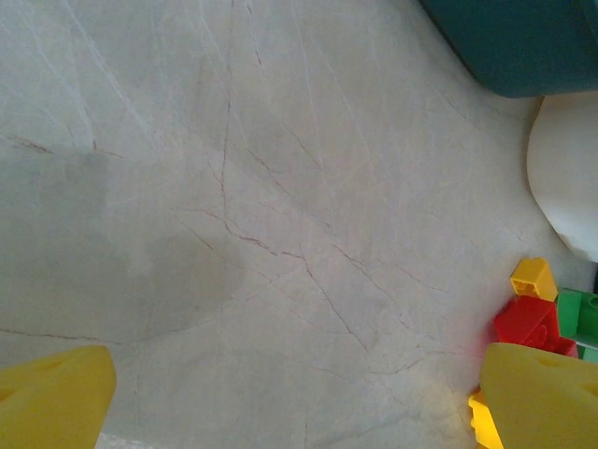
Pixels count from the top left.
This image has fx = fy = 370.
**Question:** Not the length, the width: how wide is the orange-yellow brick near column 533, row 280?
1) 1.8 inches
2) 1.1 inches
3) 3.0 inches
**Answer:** 2

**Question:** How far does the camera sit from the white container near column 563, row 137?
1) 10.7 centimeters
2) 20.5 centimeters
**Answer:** 2

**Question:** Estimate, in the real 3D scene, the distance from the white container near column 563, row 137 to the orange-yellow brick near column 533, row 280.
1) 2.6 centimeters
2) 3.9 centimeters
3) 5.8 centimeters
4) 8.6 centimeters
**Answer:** 4

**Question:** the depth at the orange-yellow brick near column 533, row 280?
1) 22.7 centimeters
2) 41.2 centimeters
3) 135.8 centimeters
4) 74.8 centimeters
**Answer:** 1

